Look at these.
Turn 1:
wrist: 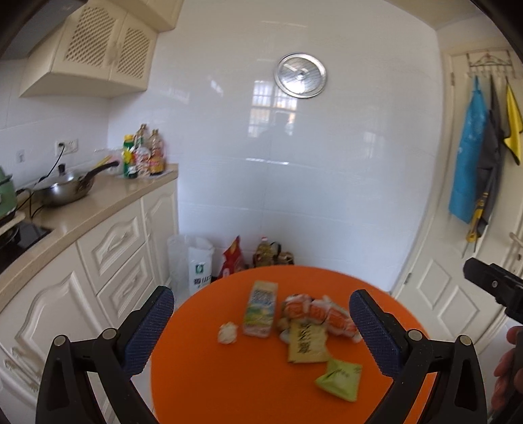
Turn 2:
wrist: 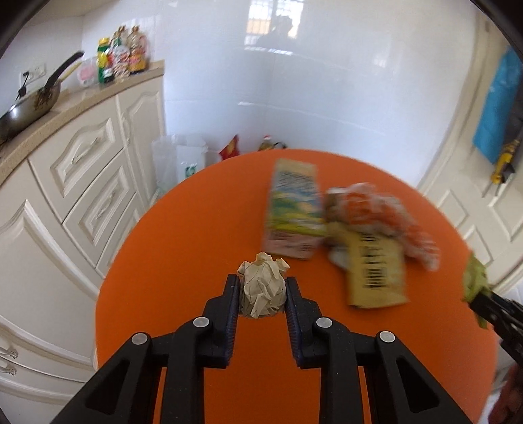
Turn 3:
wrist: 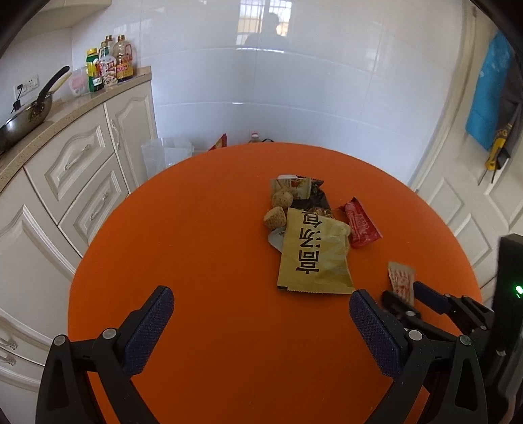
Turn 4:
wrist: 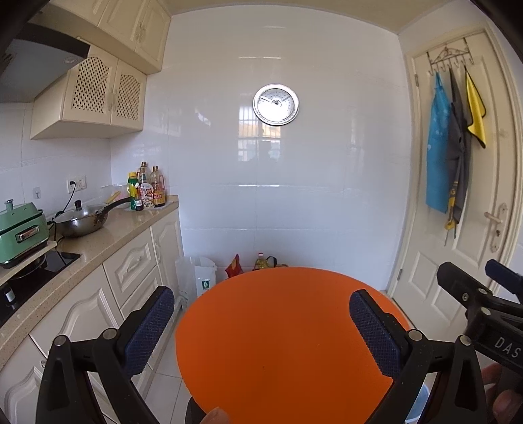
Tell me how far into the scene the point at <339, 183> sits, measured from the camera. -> 1.251 metres
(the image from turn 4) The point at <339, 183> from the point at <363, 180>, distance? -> 0.188 metres
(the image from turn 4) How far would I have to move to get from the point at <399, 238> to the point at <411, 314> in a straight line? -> 0.625 metres
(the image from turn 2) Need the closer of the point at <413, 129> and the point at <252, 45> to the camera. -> the point at <252, 45>
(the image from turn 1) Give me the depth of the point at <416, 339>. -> 0.056 metres
